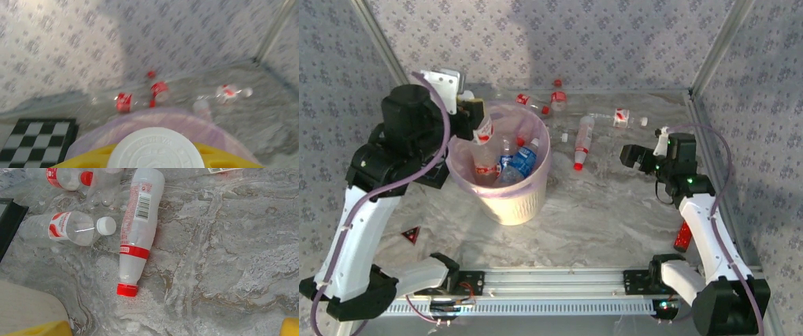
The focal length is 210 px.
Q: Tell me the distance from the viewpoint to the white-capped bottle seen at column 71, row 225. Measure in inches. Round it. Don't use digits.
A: Fifteen inches
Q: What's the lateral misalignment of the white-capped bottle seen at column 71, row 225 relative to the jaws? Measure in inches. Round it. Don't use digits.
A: Seven inches left
